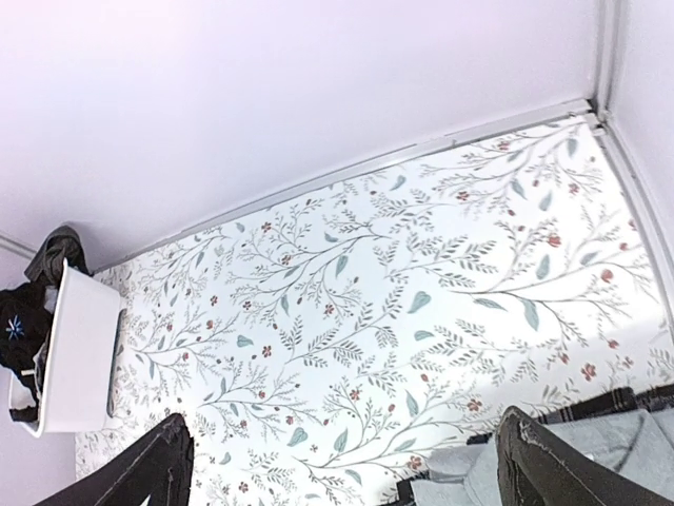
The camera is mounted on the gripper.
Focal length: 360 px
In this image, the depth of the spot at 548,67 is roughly 36.6 cm.
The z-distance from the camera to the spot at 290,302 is 48.6 cm.
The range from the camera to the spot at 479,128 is 45.1 cm.
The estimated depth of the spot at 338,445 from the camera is 38.2 cm.
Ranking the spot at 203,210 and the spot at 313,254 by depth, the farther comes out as the spot at 203,210.
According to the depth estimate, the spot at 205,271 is 58.7 cm from the camera.
